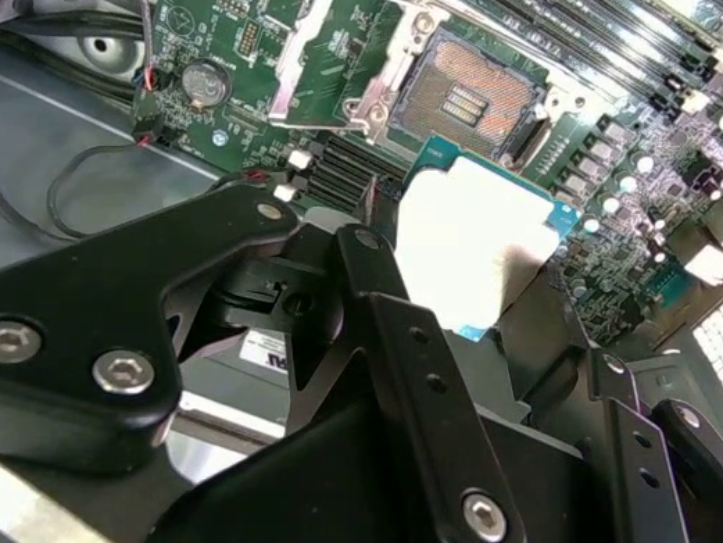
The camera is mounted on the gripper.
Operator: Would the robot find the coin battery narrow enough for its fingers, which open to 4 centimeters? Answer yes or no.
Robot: yes
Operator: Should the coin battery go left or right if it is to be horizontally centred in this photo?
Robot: right
